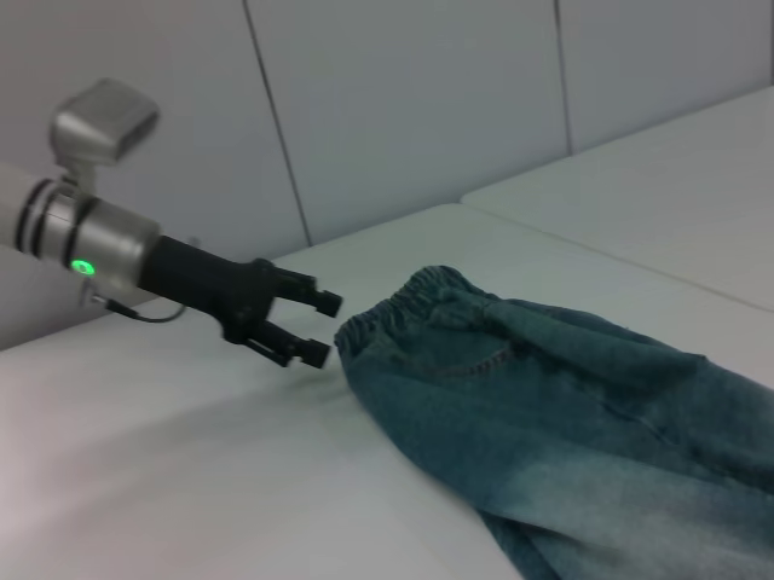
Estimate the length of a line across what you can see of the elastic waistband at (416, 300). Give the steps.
Physical size ≈ 12.0 cm
Edge pixels: (336, 333), (466, 280)
Size in pixels = √((466 − 336)² + (333 − 280)²) = 140 px
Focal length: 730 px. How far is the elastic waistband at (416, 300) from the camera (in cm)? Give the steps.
Distance from the camera = focal length × physical size ÷ size in pixels = 730 × 12.0 ÷ 140 = 62.6 cm
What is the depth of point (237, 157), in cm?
80.0
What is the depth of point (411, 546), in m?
0.384
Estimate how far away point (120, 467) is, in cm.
51.5
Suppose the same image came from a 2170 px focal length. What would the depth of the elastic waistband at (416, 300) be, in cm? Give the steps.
Distance from the camera = focal length × physical size ÷ size in pixels = 2170 × 12.0 ÷ 140 = 186.0 cm
